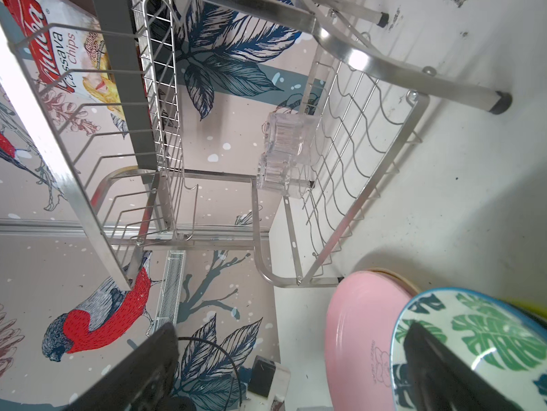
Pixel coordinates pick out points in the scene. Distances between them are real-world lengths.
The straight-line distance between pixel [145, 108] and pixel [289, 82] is 12.6 inches.
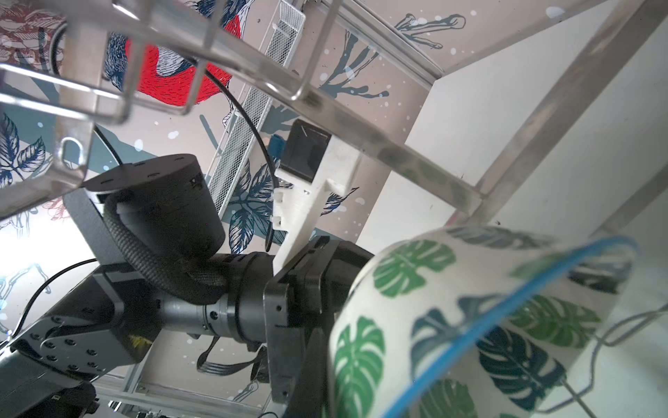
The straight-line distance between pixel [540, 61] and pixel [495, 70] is 3.0 inches.
